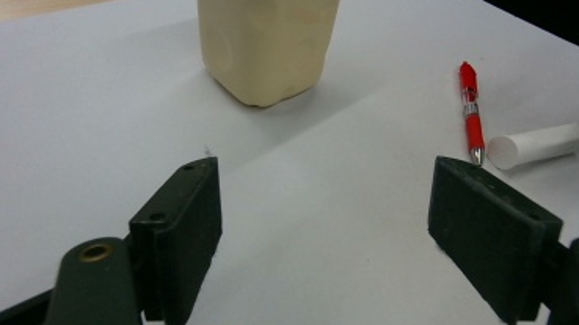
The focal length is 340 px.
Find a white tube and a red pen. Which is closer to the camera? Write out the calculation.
White tube: at (517, 149), depth ≈ 25.7 cm
Red pen: at (468, 73), depth ≈ 34.4 cm
Compare the depths: 25.7 < 34.4
Answer: white tube
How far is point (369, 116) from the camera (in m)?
0.295
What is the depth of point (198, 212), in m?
0.082
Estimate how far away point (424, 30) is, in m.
0.417
